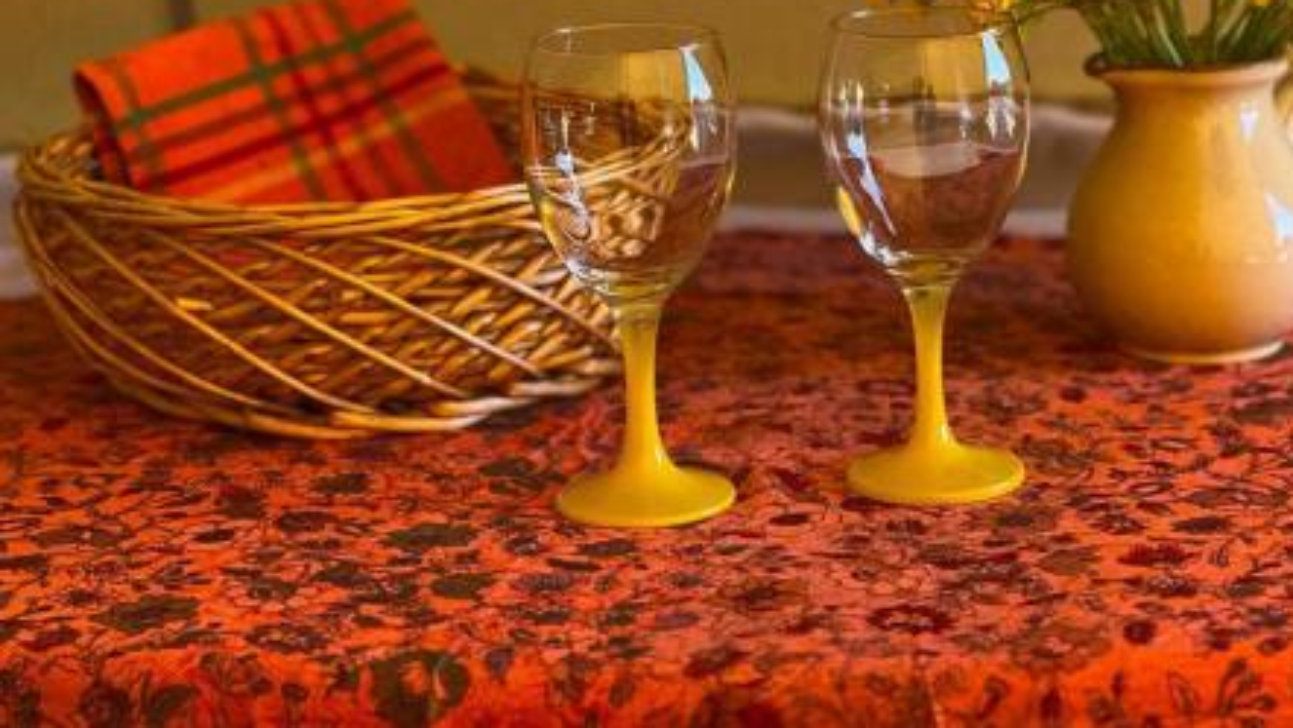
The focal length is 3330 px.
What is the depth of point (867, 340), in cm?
125.2
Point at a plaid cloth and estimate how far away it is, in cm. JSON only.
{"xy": [293, 106], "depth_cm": 130.9}
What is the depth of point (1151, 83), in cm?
118.9
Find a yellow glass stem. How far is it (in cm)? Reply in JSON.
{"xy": [645, 451], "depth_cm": 109.8}
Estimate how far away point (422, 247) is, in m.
1.125
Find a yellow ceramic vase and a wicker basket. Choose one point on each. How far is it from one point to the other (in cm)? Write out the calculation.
Yellow ceramic vase: at (1209, 211), depth ≈ 118.6 cm
Wicker basket: at (314, 296), depth ≈ 113.3 cm
Offset across the image ≈ 31.3 cm
Depth offset = 118.6 − 113.3 = 5.3 cm
Distance = √(offset across the image² + depth offset²) = √(31.3² + 5.3²) = 31.7 cm
